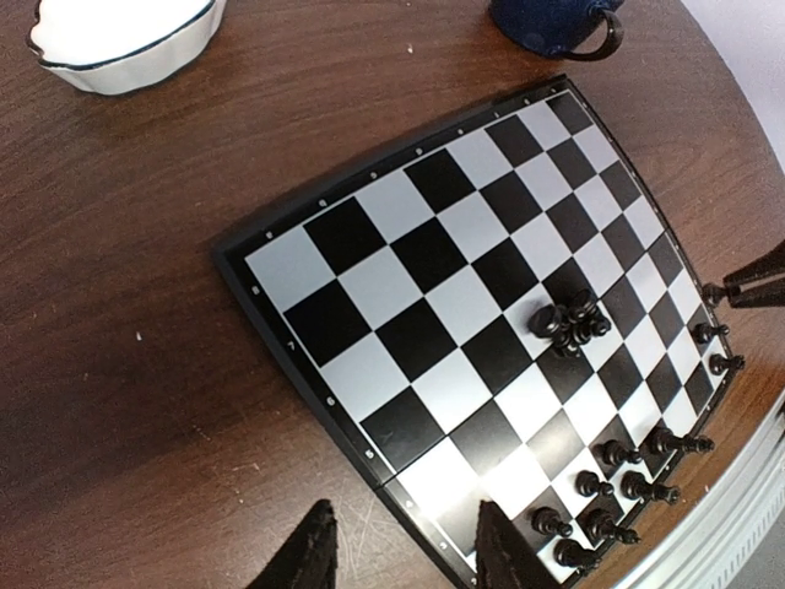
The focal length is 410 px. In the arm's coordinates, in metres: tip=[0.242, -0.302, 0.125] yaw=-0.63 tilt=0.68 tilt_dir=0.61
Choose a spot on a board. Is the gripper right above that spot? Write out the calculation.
Board: at (394, 281)
Going straight down, the gripper lands at: (355, 459)
Gap right in the image ≈ 0.018 m
Gap up in the image ≈ 0.087 m
Image right, in the arm's axes = (cos(yaw), sin(yaw)) = (cos(-0.63), sin(-0.63)) = (0.808, -0.589)
Image up, in the arm's axes = (-sin(yaw), cos(yaw)) = (0.589, 0.808)
Move = gap right · image right + gap up · image up = 0.018 · (0.808, -0.589) + 0.087 · (0.589, 0.808) = (0.066, 0.060) m
Target = tip + move = (0.242, -0.302) + (0.066, 0.060) = (0.308, -0.242) m
Length of the move = √(0.066² + 0.060²) = 0.089 m
Lined up (within 0.02 m)? 0.089 ≥ 0.02, so no
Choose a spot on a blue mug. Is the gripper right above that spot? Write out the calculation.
Blue mug: at (548, 27)
Going straight down, the gripper lands at: (355, 459)
Gap right in the image ≈ 0.128 m
Gap up in the image ≈ 0.289 m
Image right, in the arm's axes = (cos(yaw), sin(yaw)) = (cos(-0.63), sin(-0.63)) = (0.808, -0.589)
Image up, in the arm's axes = (-sin(yaw), cos(yaw)) = (0.589, 0.808)
Move = gap right · image right + gap up · image up = 0.128 · (0.808, -0.589) + 0.289 · (0.589, 0.808) = (0.274, 0.158) m
Target = tip + move = (0.242, -0.302) + (0.274, 0.158) = (0.516, -0.144) m
Length of the move = √(0.274² + 0.158²) = 0.316 m
Lined up (within 0.02 m)? 0.316 ≥ 0.02, so no
